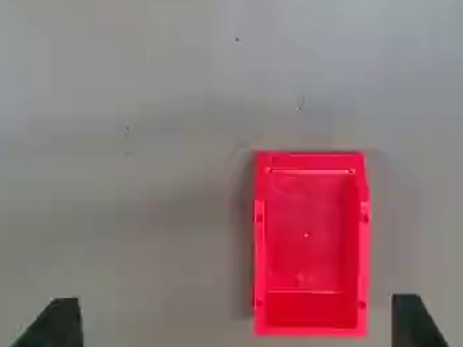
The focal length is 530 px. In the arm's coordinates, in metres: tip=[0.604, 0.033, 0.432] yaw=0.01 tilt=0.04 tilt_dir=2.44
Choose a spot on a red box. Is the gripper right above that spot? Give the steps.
Red box: at (309, 244)
Where the gripper would land: (274, 129)
Offset right in the picture ≈ 0.038 m
Offset up in the picture ≈ -0.126 m
Picture right, in the arm's axes = (cos(yaw), sin(yaw)) = (cos(0.01), sin(0.01)) = (1.000, 0.010)
Picture up, in the arm's axes = (-sin(yaw), cos(yaw)) = (-0.010, 1.000)
Move = offset right × picture right + offset up × picture up = 0.038 × (1.000, 0.010) + (-0.126) × (-0.010, 1.000) = (0.039, -0.126) m
New position = tip + move = (0.604, 0.033) + (0.039, -0.126) = (0.643, -0.093) m
Distance to move = √(0.039² + (-0.126)²) = 0.132 m
Lined up (within 0.02 m)? 0.132 ≥ 0.02, so no
